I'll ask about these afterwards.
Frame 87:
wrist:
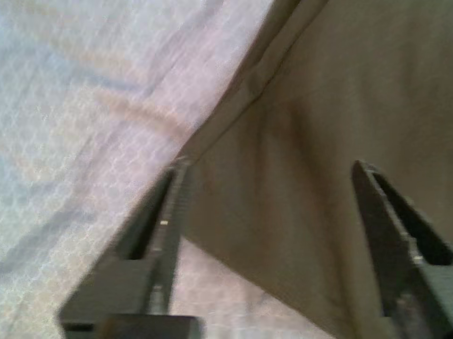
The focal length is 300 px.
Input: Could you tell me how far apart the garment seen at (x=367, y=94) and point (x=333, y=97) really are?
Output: About 1.8 cm.
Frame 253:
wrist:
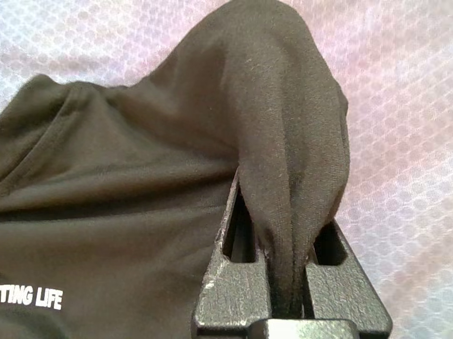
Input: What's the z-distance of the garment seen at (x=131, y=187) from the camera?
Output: Maybe 15.7 cm.
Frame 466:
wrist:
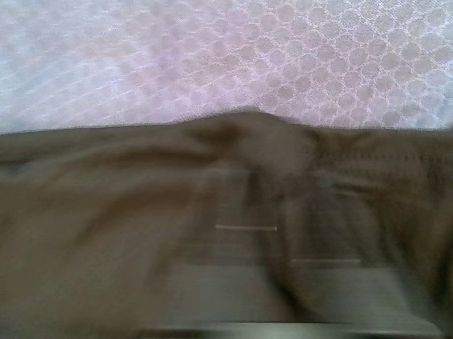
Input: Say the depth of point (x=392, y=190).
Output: Maybe 14.1 cm.
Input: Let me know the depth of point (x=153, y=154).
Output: Point (x=153, y=154) sits about 17.3 cm away.
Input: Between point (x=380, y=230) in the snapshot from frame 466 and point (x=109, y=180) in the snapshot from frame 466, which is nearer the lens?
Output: The nearer one is point (x=380, y=230) in the snapshot from frame 466.
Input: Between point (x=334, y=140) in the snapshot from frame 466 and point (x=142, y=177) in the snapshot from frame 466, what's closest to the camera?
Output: Closer: point (x=334, y=140) in the snapshot from frame 466
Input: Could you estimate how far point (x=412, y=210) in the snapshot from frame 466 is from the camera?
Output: It's roughly 14.0 cm from the lens.
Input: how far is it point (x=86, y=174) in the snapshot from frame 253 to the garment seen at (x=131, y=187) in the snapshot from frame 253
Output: It comes to 2.7 cm.
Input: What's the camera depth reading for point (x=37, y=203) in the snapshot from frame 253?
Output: I'd say 16.4 cm.
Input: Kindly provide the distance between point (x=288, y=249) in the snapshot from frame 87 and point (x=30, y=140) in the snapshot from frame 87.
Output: About 14.0 cm.
